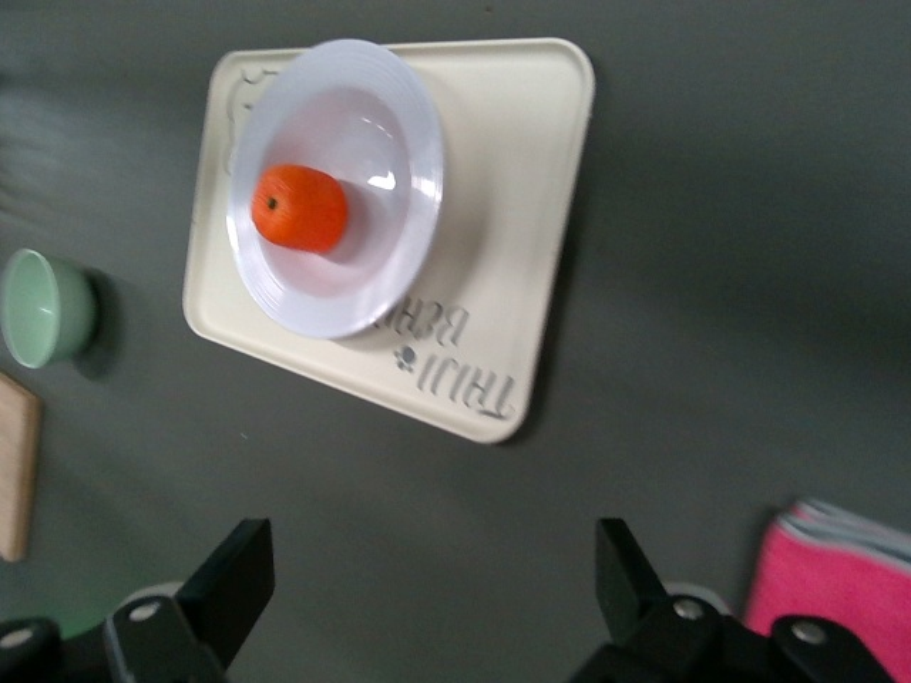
Q: What would you say the width of the orange is? In millimetres, please.
A: about 71 mm
Q: So which is further, the plate at pixel (349, 113) or the pink cloth?
A: the plate
